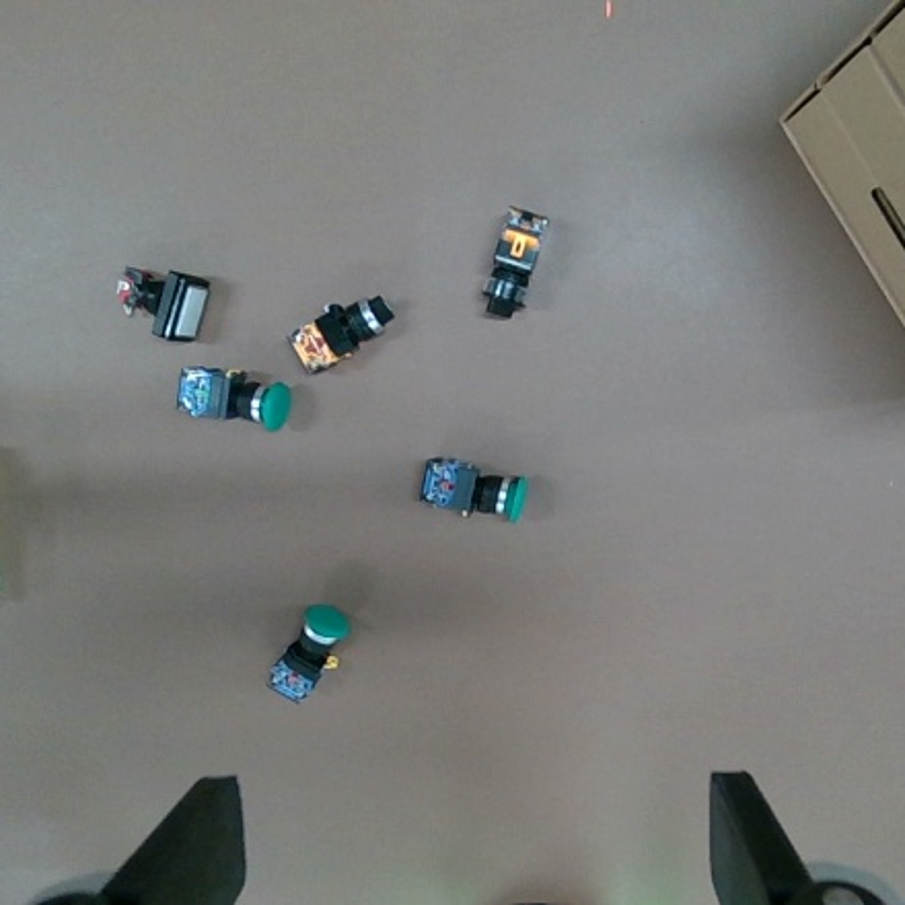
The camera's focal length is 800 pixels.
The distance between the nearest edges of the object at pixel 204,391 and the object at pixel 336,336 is 2.3 centimeters.
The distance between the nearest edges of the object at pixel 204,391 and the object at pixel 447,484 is 11.3 centimeters.
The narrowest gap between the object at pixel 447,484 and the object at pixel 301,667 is 12.1 centimeters.
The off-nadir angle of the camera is 11°.
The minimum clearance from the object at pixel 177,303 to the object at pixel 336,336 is 7.2 centimeters.
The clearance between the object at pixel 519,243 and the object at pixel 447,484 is 11.1 centimeters.
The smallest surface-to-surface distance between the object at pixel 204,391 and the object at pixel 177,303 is 2.2 centimeters.
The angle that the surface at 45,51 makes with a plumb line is 90°.
